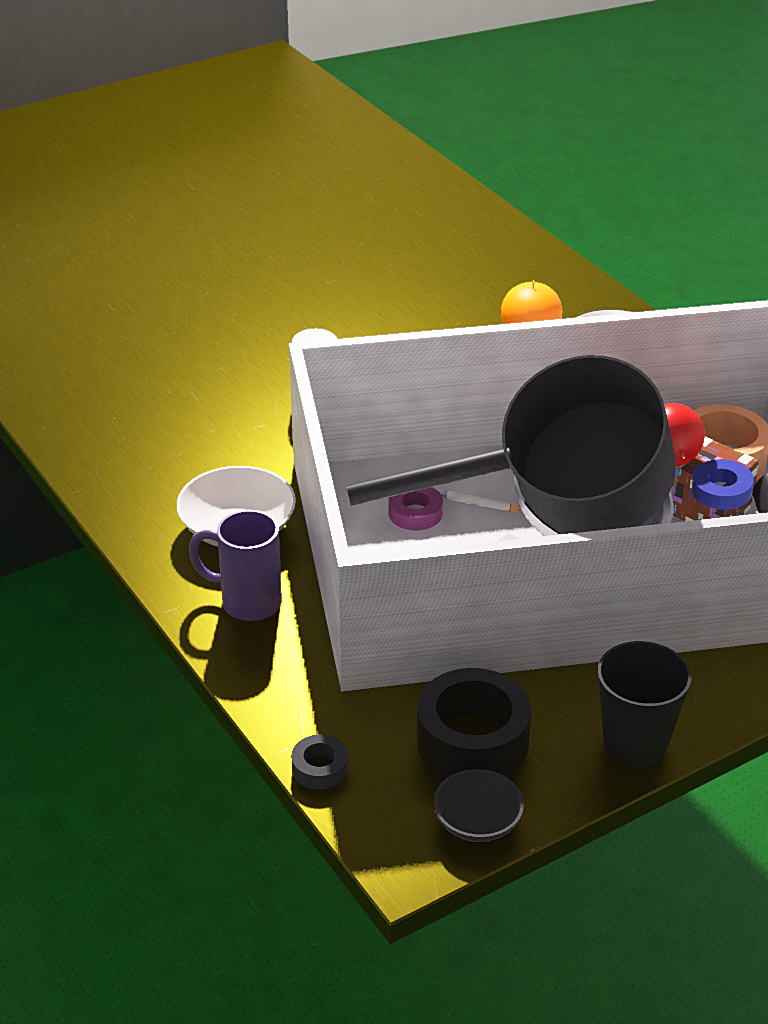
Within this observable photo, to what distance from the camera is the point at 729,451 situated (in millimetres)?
2043

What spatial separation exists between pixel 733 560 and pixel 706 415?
366mm

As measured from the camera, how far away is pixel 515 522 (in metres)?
2.053

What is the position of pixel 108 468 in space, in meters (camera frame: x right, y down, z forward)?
(-0.332, -0.052, 2.138)

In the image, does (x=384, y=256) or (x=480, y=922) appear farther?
(x=480, y=922)

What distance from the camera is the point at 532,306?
230.3 cm

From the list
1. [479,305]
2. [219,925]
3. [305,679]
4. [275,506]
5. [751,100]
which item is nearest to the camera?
[305,679]

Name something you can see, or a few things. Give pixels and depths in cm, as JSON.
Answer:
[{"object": "mug", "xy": [245, 563], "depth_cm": 187.5}]

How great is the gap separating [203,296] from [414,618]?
81.3 centimetres

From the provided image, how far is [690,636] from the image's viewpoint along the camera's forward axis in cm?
187.5

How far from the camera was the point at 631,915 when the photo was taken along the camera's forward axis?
278.5 centimetres

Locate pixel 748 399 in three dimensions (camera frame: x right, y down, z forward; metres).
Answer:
(0.449, -0.139, 2.188)

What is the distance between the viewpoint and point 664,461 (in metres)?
1.809

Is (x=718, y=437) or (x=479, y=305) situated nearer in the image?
(x=718, y=437)

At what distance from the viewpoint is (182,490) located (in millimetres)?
2039

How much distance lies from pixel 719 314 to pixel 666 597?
431mm

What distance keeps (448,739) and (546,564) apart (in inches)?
8.01

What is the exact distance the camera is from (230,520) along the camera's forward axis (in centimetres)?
190.8
